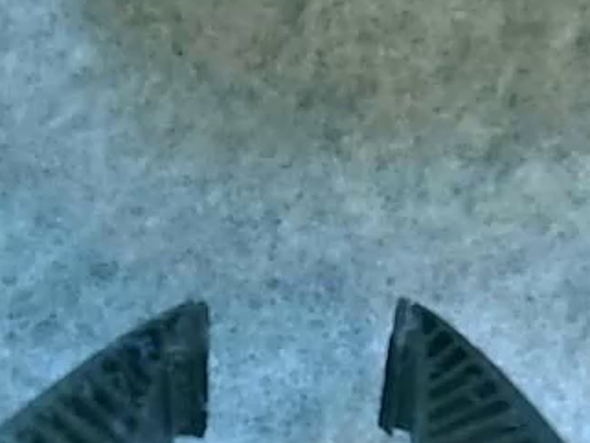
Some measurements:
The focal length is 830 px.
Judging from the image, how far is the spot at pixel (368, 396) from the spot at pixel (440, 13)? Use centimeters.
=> 6.7 centimetres
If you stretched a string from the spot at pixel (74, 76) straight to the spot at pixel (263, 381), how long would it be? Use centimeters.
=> 6.3 centimetres
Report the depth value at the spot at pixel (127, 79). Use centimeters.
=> 14.5 centimetres
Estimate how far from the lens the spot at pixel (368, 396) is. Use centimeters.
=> 13.9 centimetres
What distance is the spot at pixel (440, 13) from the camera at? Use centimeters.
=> 14.4 centimetres
